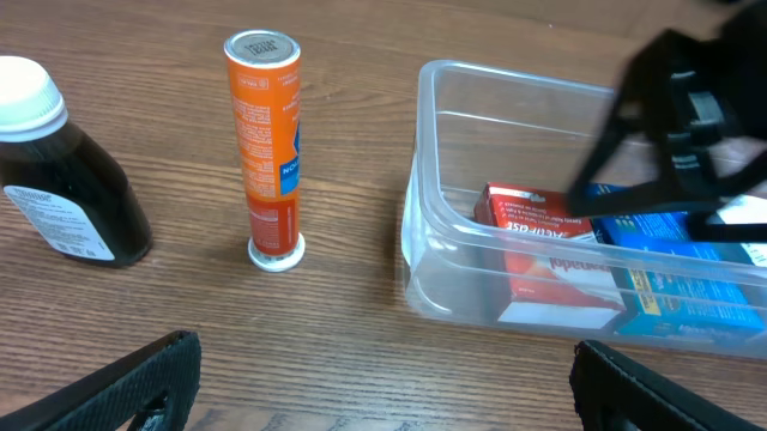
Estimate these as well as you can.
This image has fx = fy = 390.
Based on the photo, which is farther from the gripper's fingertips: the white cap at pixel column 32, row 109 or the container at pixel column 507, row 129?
The container

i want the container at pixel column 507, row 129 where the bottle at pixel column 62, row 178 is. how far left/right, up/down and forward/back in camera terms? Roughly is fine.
Left: 22 cm; down: 4 cm; back: 9 cm

